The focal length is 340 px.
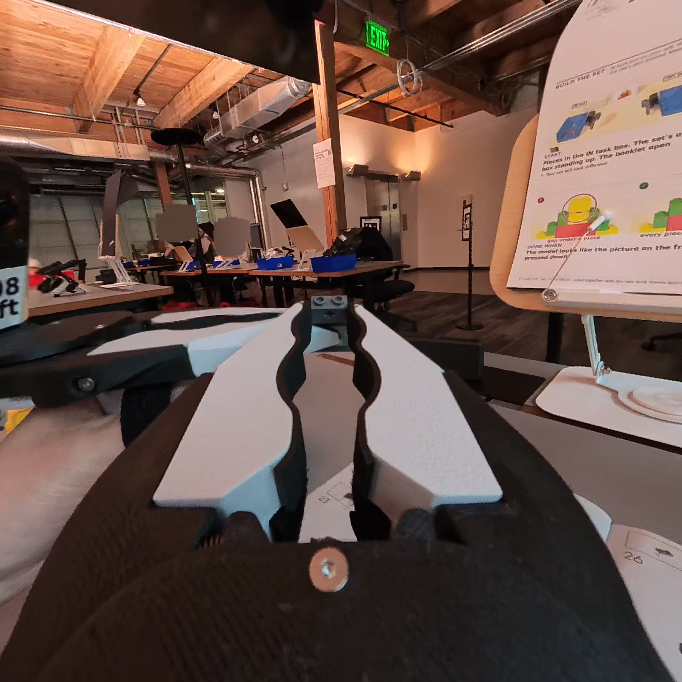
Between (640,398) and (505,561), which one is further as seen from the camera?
(640,398)

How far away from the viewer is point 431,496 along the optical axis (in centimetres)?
6.5

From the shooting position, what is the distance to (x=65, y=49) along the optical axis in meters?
3.98

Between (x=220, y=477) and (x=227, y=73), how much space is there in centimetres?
566.0

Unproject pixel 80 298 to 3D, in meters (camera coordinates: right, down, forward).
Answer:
(-1.104, -0.179, 1.412)

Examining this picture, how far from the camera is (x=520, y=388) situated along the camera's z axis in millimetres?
466

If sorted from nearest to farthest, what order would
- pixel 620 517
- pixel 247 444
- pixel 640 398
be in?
pixel 247 444 < pixel 620 517 < pixel 640 398

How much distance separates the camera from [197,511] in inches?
2.44

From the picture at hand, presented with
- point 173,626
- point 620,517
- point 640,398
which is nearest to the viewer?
point 173,626

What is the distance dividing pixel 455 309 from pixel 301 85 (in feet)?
10.34

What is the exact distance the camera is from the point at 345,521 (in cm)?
27.2

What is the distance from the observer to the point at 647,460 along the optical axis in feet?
1.02

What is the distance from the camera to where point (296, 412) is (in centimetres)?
8.3

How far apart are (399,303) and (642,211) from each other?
4.32 meters

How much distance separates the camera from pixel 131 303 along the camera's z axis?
1.53 metres

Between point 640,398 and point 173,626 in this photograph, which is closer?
point 173,626

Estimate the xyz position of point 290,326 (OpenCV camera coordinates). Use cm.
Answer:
(-1.7, -0.5, 11.5)

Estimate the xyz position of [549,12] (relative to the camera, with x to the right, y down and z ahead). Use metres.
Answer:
(2.000, -3.157, 3.244)

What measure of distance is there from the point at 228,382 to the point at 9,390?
0.10 meters

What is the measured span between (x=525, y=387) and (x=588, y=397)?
0.225 feet

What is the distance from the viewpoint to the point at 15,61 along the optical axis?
13.457 feet

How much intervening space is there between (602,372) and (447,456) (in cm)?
48.4

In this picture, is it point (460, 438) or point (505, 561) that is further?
point (460, 438)
